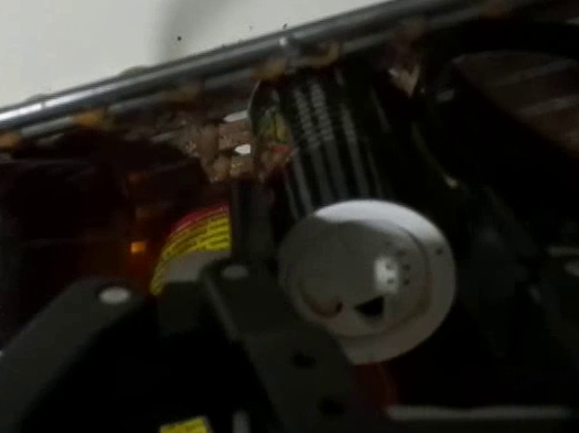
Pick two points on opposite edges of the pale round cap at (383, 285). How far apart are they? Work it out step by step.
Real size ~ 3.5 cm
Opposite edges: (312, 214), (432, 334)
Apparent size = sqrt((432 - 312)**2 + (334 - 214)**2) = 170 px
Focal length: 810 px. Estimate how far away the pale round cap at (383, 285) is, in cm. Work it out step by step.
Depth = focal length * real size / apparent size = 810 * 3.5 / 170 = 16.7 cm
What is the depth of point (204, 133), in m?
0.261
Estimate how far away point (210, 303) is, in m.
0.118
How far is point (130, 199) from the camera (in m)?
0.233
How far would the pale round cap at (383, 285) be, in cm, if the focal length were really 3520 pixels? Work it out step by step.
Depth = focal length * real size / apparent size = 3520 * 3.5 / 170 = 72.5 cm
